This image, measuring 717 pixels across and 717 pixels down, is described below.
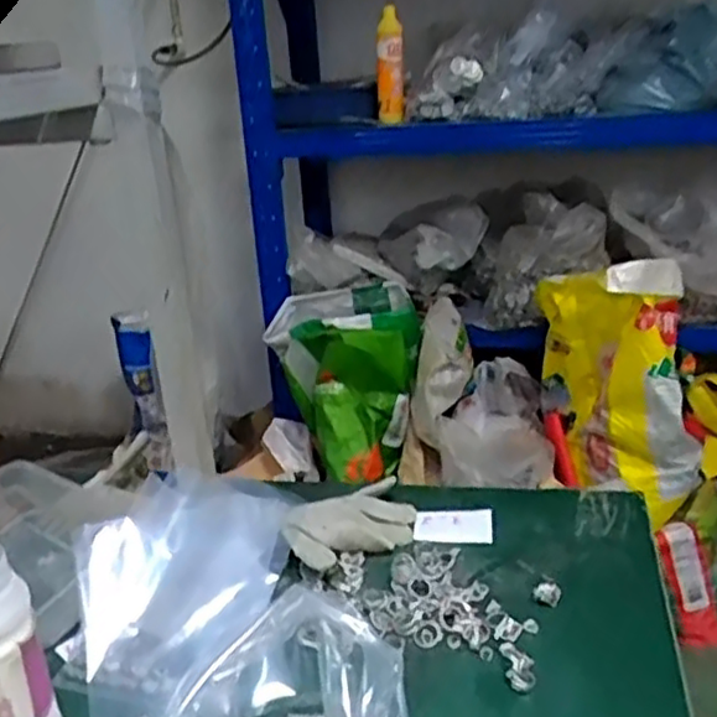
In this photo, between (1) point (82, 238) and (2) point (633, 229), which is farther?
(1) point (82, 238)

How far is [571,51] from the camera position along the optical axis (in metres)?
1.789

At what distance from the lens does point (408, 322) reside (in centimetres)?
177.0

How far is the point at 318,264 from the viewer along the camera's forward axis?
1936mm

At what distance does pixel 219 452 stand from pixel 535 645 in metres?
1.924

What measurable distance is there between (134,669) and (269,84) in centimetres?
140.5

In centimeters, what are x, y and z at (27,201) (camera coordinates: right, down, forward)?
(-95.6, -45.5, 228.8)

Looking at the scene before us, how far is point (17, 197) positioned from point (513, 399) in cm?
151.3

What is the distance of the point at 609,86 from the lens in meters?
1.696

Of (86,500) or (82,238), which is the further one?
(82,238)

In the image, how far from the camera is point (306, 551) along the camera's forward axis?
2.323 ft

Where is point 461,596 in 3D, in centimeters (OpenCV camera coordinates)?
(8.7, 20.2, 68.1)

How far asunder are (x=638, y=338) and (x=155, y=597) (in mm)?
1155

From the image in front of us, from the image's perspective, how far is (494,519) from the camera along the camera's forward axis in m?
0.797

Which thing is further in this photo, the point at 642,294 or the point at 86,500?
the point at 642,294

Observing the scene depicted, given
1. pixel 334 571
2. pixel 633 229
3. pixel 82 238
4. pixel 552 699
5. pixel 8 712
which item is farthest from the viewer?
pixel 82 238

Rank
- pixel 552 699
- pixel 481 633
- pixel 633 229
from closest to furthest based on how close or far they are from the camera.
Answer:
pixel 552 699, pixel 481 633, pixel 633 229

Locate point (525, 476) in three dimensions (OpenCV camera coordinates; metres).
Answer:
(0.335, 0.236, 1.605)

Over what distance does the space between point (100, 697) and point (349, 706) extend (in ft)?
0.741

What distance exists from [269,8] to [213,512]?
5.039 ft

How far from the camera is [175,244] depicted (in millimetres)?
748

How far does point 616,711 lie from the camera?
1.876 feet

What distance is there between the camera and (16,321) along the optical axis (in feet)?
8.394
